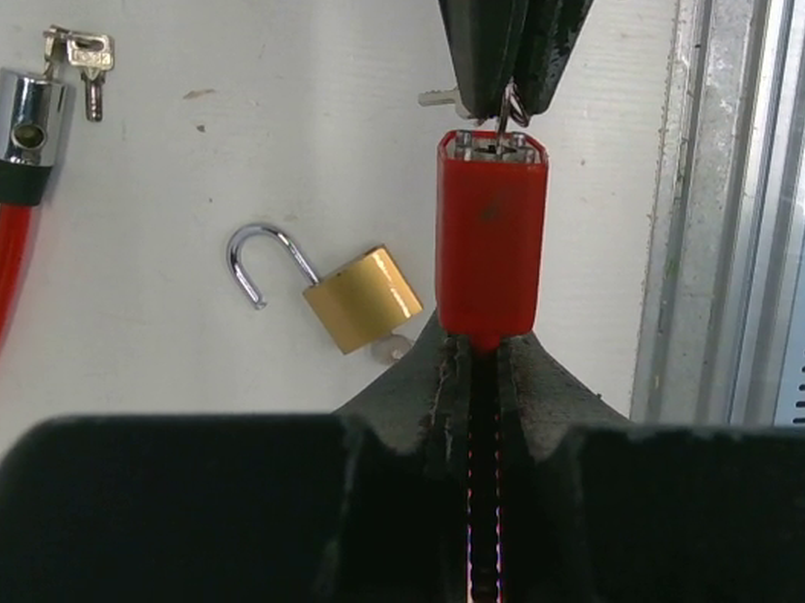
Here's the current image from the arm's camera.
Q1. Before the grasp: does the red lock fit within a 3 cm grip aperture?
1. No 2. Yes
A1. 2.

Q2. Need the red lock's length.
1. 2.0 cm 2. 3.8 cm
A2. 2.

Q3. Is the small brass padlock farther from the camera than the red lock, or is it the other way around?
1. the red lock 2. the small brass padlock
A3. 2.

